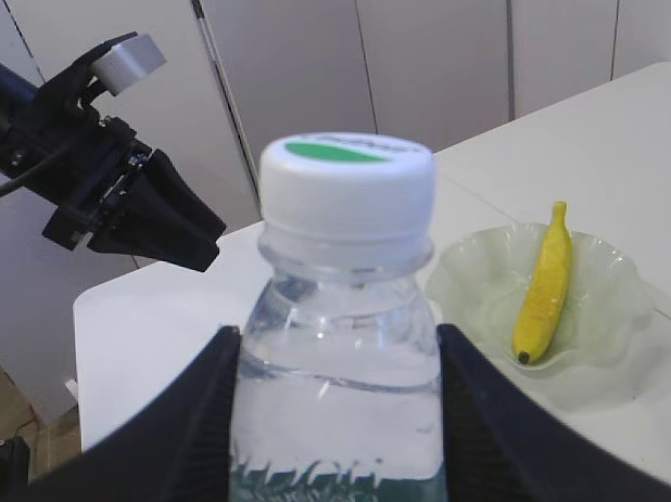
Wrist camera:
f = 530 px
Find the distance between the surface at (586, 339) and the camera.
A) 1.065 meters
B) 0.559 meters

B) 0.559 meters

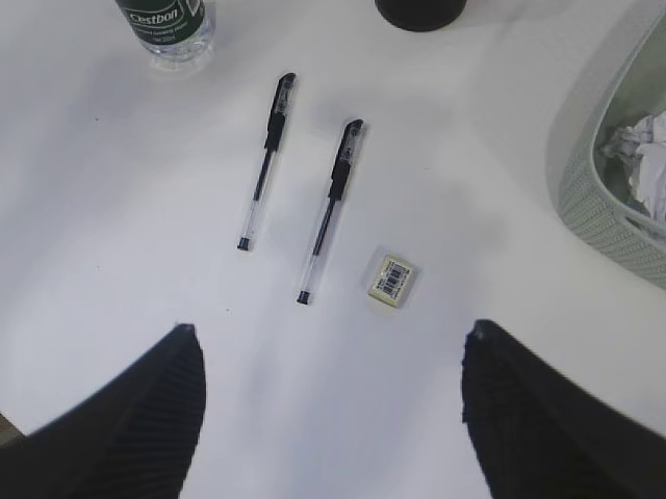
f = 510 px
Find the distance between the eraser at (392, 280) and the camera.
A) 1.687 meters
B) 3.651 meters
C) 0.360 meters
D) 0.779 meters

C) 0.360 meters

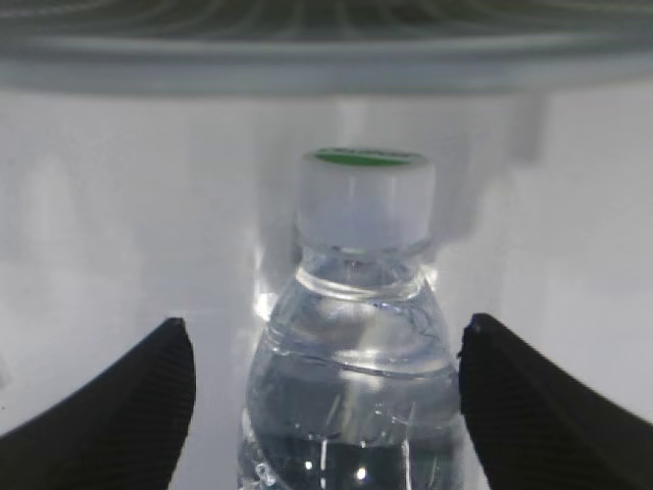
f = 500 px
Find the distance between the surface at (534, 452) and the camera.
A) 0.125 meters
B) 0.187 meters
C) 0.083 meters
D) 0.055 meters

C) 0.083 meters

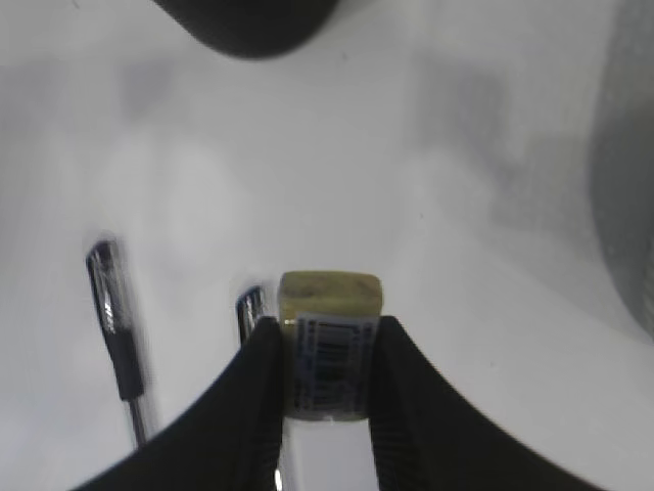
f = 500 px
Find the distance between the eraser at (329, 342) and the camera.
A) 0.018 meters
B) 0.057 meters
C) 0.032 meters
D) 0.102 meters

D) 0.102 meters

